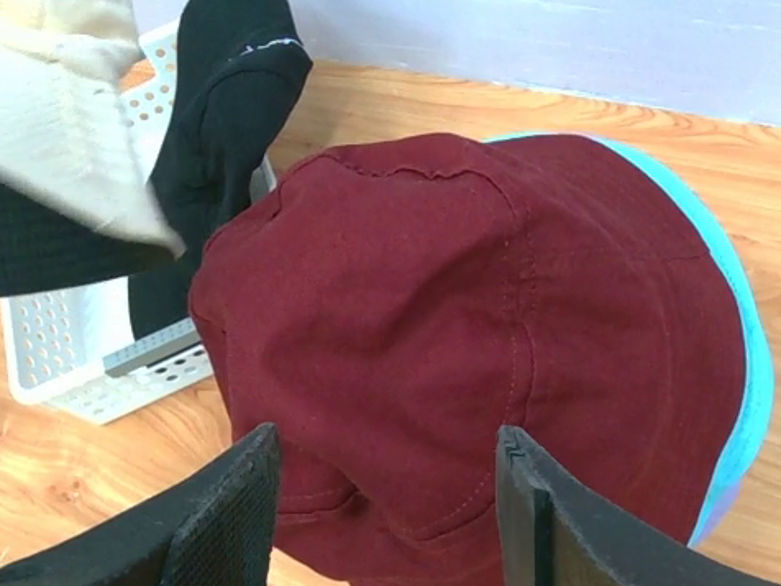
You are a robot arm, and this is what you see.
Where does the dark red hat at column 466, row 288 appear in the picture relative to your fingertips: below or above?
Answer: The dark red hat at column 466, row 288 appears above the fingertips in the picture.
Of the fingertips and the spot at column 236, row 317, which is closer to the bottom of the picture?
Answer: The fingertips are closer to the bottom edge than the spot at column 236, row 317.
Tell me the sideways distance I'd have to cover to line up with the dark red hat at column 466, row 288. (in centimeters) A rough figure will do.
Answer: Probably 2cm right.
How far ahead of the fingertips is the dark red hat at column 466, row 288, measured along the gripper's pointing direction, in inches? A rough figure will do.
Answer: Approximately 3in.
